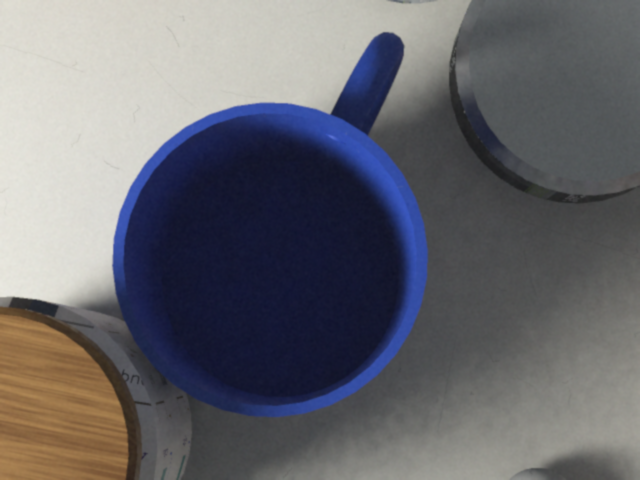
Q: How much distance separates the camera from the mug @ (x=274, y=251)? Write numbers in words.
A: Fifty-four centimetres
Q: How much distance separates the camera from pixel (x=550, y=91)? Write numbers in words.
A: Fifty-one centimetres
Q: How much distance separates the camera from pixel (x=37, y=364)? Write numbers in words.
A: Forty centimetres
